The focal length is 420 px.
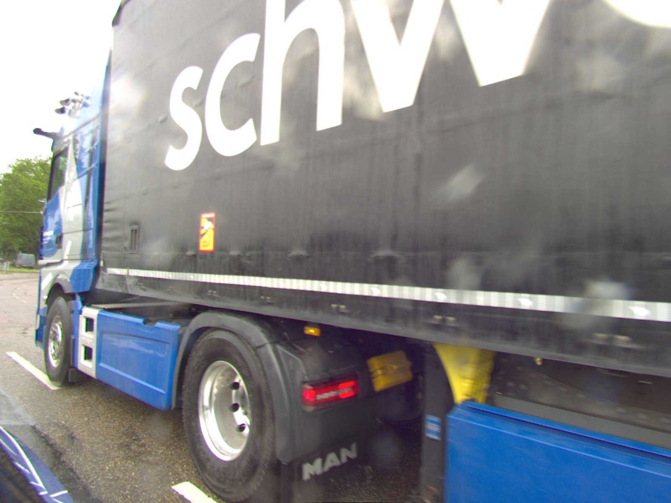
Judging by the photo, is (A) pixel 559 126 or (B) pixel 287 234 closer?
(A) pixel 559 126

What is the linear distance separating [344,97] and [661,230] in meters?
1.37

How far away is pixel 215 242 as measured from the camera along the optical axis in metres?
2.73

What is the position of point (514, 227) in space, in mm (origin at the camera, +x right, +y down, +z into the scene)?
(626, -81, 1436)

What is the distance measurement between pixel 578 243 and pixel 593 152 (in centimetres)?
27

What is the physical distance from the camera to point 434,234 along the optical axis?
1637mm

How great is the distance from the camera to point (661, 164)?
1.15m

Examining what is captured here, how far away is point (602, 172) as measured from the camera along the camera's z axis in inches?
48.7

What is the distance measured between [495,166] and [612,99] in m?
0.39

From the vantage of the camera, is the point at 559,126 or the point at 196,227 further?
the point at 196,227

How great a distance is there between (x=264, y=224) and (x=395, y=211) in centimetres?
91

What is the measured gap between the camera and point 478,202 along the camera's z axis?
153 cm

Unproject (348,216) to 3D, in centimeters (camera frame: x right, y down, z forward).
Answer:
(6, -15, 191)

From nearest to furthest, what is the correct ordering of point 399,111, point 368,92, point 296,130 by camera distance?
point 399,111, point 368,92, point 296,130

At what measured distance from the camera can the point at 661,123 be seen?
1.12 metres

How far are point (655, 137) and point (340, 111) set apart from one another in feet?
4.18

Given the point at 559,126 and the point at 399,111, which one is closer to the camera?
the point at 559,126

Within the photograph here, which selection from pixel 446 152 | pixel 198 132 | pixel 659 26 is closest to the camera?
pixel 659 26

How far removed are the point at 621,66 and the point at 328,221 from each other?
126 cm

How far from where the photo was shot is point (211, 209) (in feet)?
9.02

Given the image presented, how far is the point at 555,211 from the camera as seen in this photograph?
52.3 inches

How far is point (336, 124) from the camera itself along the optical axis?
2.03 metres

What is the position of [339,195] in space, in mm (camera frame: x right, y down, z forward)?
(18, -257, 1999)
